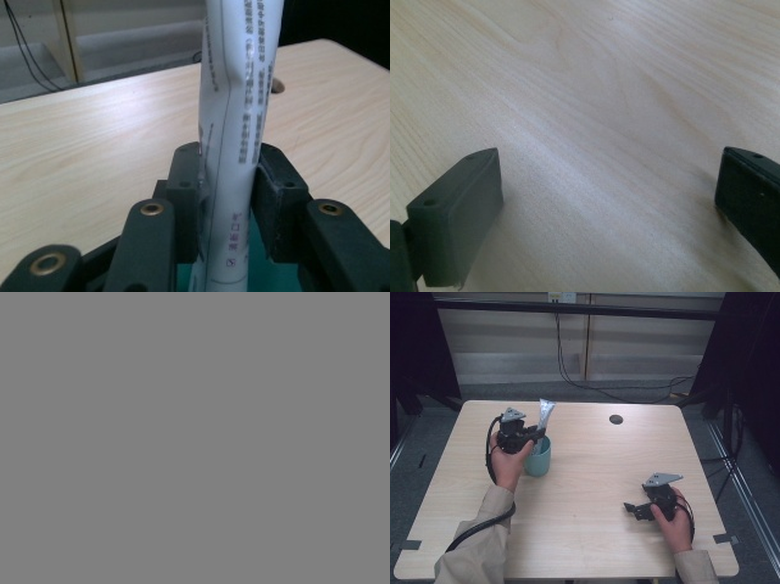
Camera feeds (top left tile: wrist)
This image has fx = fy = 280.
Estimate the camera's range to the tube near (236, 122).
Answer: 8.7 cm
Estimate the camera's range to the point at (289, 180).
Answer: 7.9 cm
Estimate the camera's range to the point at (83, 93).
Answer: 33.0 cm
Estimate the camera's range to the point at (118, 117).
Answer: 30.7 cm
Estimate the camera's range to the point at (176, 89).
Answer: 35.6 cm
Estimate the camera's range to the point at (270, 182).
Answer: 8.1 cm
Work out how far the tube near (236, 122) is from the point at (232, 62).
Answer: 1.9 cm
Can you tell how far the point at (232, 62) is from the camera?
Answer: 8.6 cm
